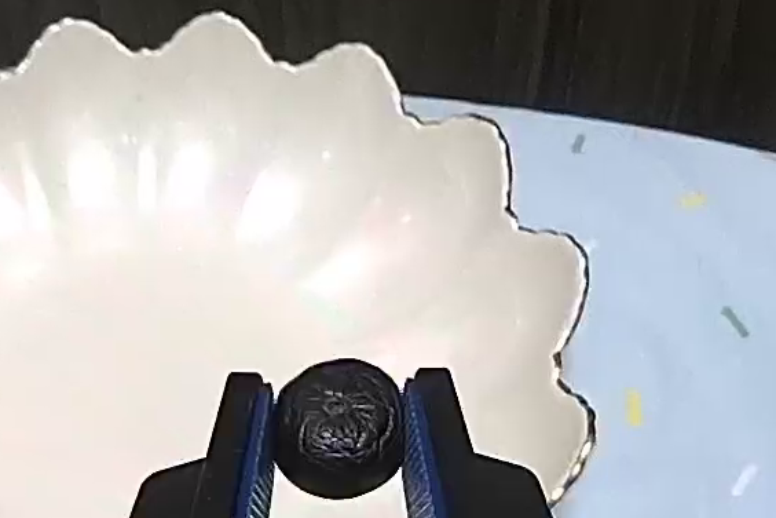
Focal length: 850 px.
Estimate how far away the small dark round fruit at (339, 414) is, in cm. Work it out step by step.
True size ≈ 2.0 cm
Edges: (339, 360), (339, 499)
Size in pixels = 499 − 360 = 139 px
Distance = focal length × true size ÷ size in pixels = 850 × 2.0 ÷ 139 = 12.2 cm
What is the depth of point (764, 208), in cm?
34.5
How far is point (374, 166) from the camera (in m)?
0.310
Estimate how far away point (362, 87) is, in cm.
31.4
